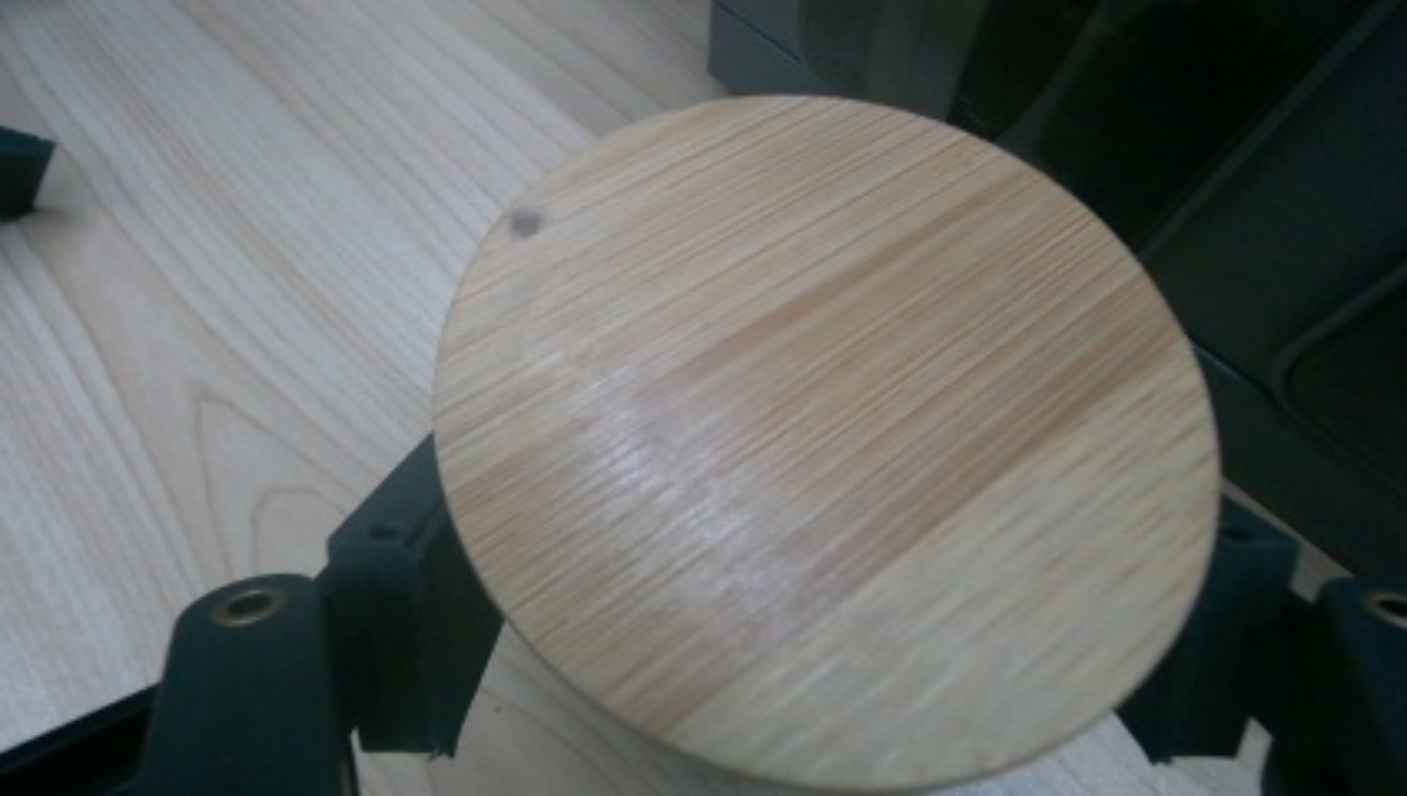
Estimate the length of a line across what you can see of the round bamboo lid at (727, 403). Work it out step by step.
Real span ≈ 5.8 cm
Edge pixels: (456, 295), (1196, 591)
Apparent span = √((1196 - 456)² + (591 - 295)²) = 797 px
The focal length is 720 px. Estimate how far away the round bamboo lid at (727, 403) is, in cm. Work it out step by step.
Distance = focal length × real span / apparent span = 720 × 5.8 / 797 = 5.2 cm
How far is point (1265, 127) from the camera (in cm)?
9.2
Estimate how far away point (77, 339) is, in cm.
14.4
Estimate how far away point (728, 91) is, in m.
0.186
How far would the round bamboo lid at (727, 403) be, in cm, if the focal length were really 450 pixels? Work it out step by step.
Distance = focal length × real span / apparent span = 450 × 5.8 / 797 = 3.3 cm
